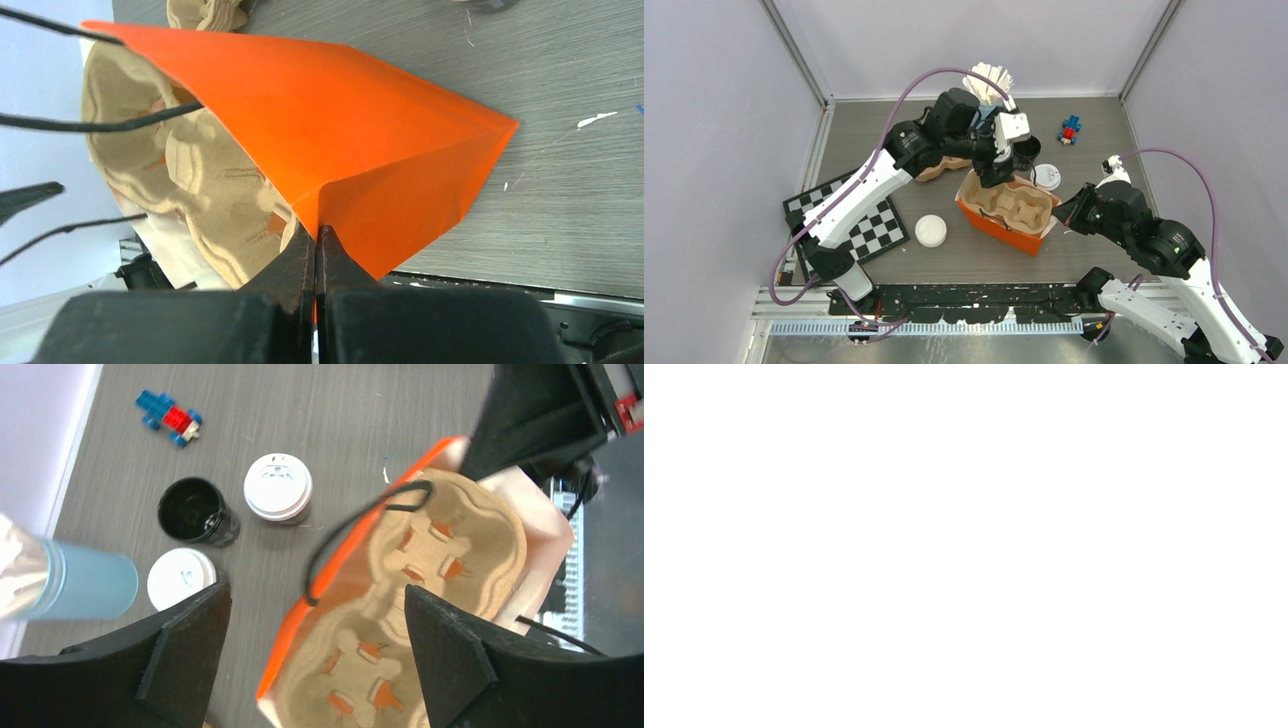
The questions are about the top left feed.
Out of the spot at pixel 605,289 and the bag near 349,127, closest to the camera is the bag near 349,127.
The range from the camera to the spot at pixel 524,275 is 33.2 centimeters.
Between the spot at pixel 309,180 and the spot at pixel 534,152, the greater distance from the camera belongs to the spot at pixel 534,152.
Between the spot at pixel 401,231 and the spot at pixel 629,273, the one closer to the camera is the spot at pixel 401,231.
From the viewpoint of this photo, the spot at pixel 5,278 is 65.3 centimeters away.
